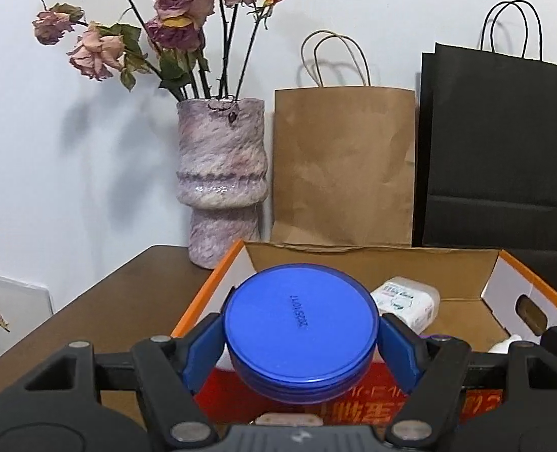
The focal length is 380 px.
### i need the depth for the point at (208,358)
Measure in centimetres.
12.5cm

### Give me the direct distance from the point at (93,54) to the point at (368,196). Measure in centimetres.
40.0cm

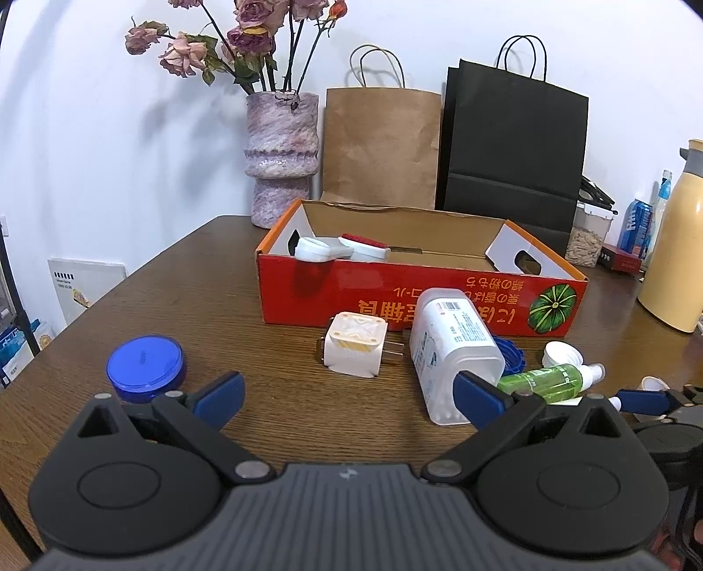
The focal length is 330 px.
### i need the depth for the point at (254,390)
Measure in centimetres.
22.4cm

### Give me the direct distance from the point at (139,138) to the point at (470,178). Measure in centimetres.
72.5cm

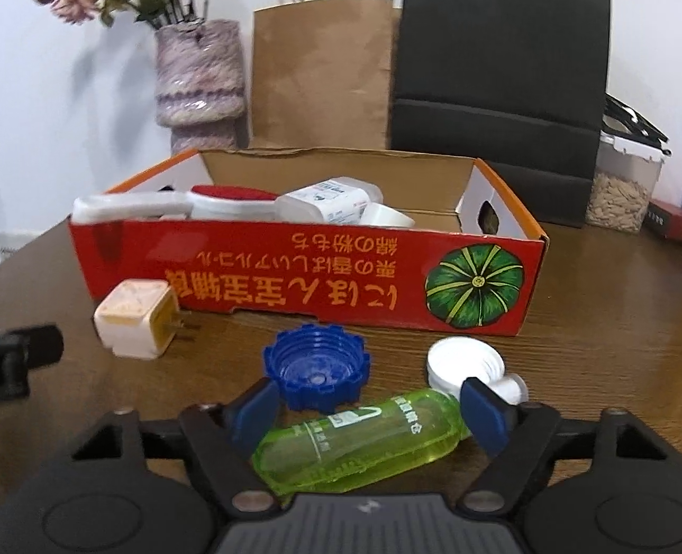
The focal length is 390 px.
### i need the depth for the point at (524,125)
Measure in centimetres.
39.6cm

### Give me the direct distance from the point at (514,456) to the point at (524,125). Measure in centimetres.
43.0cm

